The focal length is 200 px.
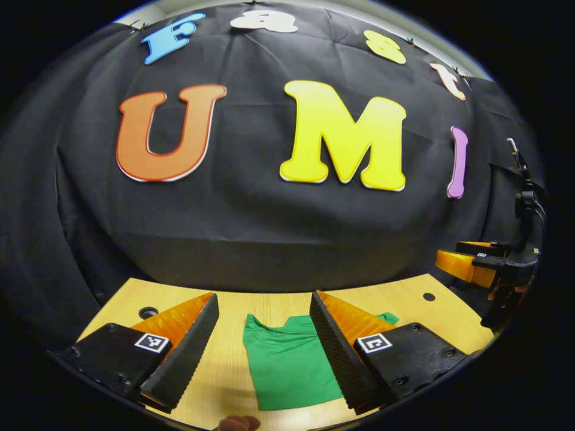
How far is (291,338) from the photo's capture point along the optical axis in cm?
32.3

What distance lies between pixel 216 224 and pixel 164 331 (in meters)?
0.355

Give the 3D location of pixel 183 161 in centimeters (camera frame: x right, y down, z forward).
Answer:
(-22.8, -13.8, 36.6)

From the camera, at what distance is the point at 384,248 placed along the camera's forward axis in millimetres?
495

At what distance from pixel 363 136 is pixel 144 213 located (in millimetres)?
564

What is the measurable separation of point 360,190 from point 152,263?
0.574 meters

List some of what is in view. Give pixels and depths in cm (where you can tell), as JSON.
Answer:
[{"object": "wooden table", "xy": [415, 299], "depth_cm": 46.1}, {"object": "green shirt", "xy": [286, 368]}]

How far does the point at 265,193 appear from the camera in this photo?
1.332 feet

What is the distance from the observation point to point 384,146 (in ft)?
1.338

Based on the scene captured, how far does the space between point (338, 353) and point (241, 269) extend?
411 mm

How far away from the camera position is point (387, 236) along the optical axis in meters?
0.482

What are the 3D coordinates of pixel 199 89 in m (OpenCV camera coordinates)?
(-0.201, -0.352, 0.332)

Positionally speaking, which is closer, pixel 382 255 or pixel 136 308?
pixel 136 308

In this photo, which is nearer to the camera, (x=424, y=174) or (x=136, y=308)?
(x=136, y=308)

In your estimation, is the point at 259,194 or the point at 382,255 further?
the point at 382,255

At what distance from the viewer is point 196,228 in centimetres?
40.2

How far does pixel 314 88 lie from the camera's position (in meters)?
0.359

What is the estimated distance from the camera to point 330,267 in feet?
1.604
